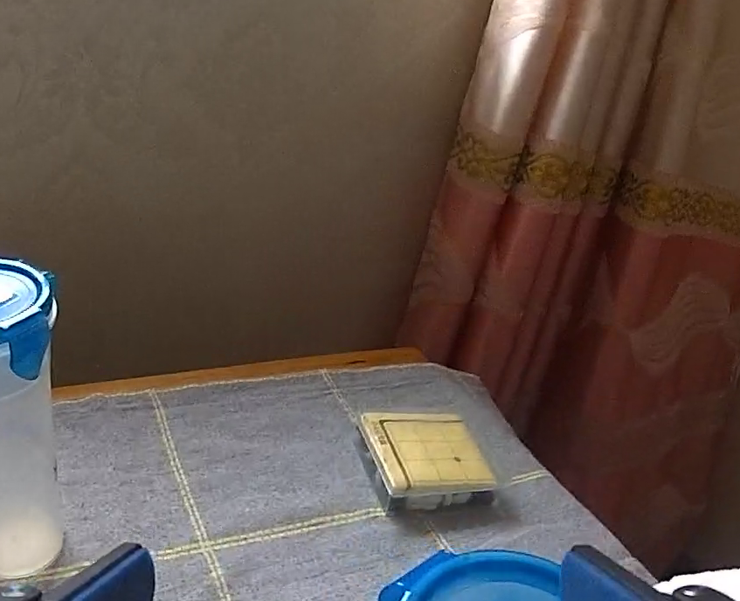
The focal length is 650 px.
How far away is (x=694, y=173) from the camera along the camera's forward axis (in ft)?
2.580

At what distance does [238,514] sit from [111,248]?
376 mm

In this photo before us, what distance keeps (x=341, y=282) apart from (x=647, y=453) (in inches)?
21.19

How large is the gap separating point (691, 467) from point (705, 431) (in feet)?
0.222

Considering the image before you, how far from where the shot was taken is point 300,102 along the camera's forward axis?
2.291ft

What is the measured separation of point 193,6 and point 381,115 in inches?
10.35

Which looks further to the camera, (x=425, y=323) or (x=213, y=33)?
(x=425, y=323)

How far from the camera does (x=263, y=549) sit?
0.367 m

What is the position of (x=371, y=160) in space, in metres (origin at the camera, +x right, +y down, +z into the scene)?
(0.002, -0.171, 0.780)

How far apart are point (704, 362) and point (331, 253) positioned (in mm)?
626

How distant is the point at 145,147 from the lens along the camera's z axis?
0.626 metres

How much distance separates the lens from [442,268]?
2.615 feet

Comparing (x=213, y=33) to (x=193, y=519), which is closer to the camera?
(x=193, y=519)

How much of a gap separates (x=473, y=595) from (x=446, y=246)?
2.114ft

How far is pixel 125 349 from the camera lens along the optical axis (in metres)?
0.708

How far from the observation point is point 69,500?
36.2cm

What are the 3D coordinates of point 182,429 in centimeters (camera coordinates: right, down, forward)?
(-13.7, 9.2, 45.4)

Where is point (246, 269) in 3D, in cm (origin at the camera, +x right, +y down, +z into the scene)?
(-14.3, -3.8, 75.1)

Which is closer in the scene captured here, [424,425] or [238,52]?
[424,425]

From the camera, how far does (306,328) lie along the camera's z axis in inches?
32.93

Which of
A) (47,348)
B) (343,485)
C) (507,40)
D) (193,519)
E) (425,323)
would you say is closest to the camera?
(47,348)

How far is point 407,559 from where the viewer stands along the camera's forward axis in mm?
384

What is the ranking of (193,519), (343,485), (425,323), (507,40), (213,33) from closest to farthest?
1. (193,519)
2. (343,485)
3. (213,33)
4. (507,40)
5. (425,323)
